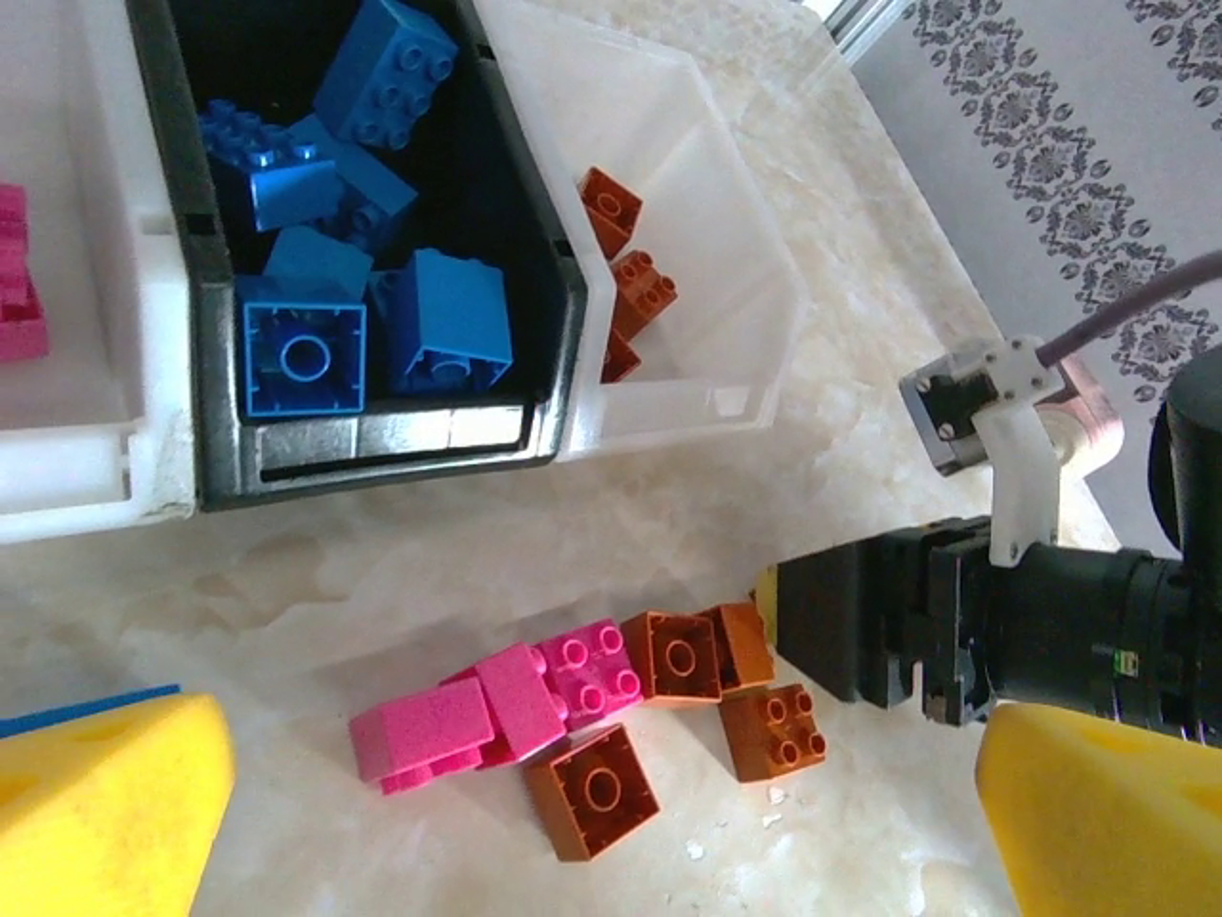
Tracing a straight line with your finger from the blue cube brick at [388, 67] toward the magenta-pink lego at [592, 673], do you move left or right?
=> Right
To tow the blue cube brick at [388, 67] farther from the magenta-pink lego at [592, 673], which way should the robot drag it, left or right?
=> Left
